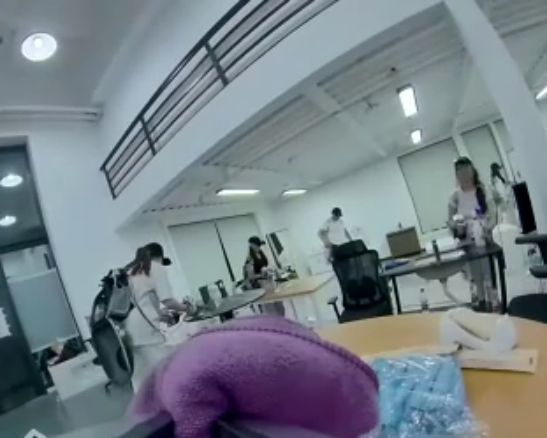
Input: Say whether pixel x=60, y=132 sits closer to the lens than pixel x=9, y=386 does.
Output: Nope.
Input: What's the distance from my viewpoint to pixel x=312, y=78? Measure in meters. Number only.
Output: 2.40
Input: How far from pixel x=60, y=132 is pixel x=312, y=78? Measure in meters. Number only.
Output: 4.43
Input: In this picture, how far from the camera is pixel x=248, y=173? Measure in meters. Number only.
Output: 4.93
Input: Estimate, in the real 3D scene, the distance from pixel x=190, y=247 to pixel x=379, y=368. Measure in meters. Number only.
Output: 5.55
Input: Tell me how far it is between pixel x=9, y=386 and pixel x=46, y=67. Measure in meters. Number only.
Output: 4.99
